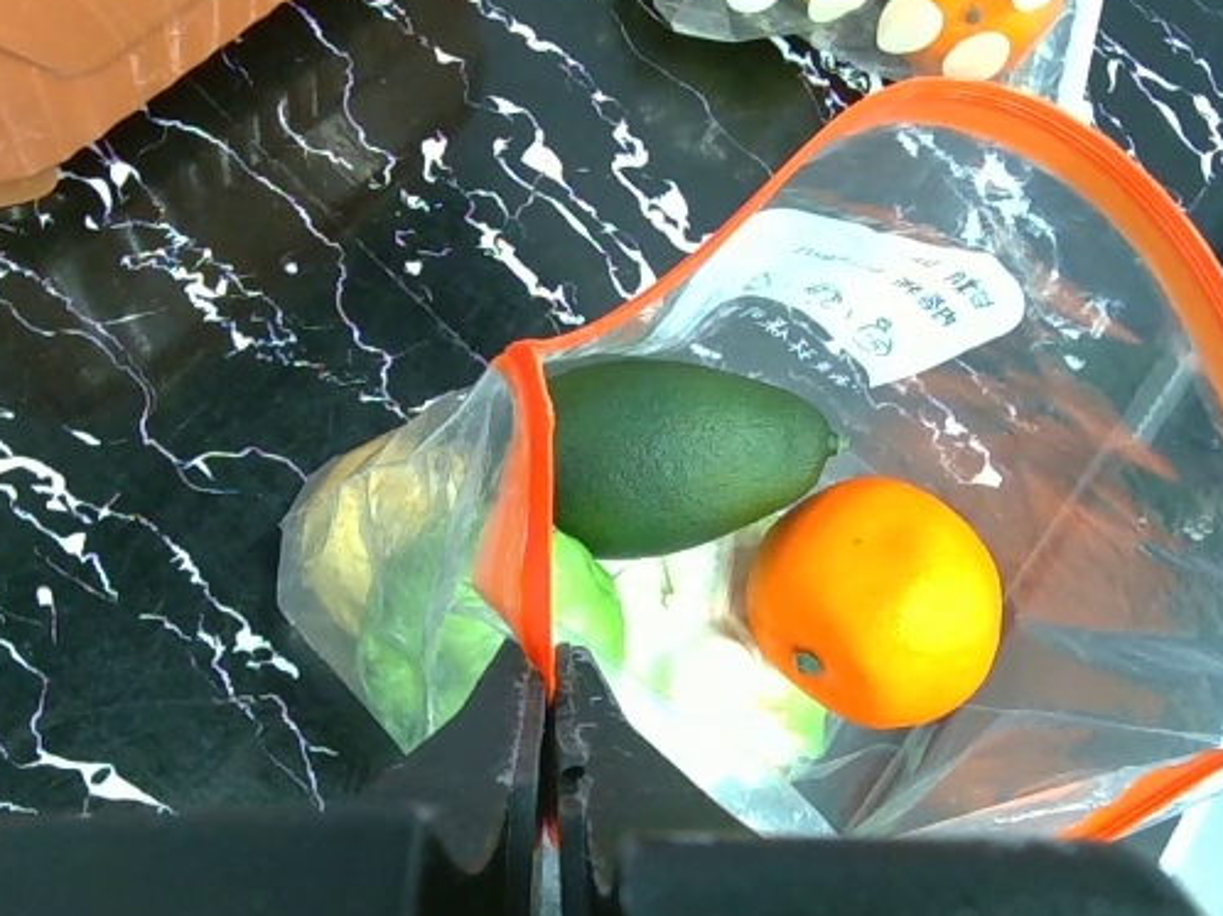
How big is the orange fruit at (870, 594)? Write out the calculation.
Real size ≈ 7.2 cm
Edge pixels: (782, 519), (979, 686)
Size in pixels = sqrt((979 - 782)^2 + (686 - 519)^2) = 258 px
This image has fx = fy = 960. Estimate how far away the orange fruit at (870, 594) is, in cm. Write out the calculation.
Depth = focal length * real size / size in pixels = 960 * 7.2 / 258 = 26.8 cm
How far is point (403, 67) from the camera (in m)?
0.411
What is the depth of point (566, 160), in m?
0.423
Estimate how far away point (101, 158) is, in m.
0.369
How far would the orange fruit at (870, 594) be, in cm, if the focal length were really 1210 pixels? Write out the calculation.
Depth = focal length * real size / size in pixels = 1210 * 7.2 / 258 = 33.8 cm
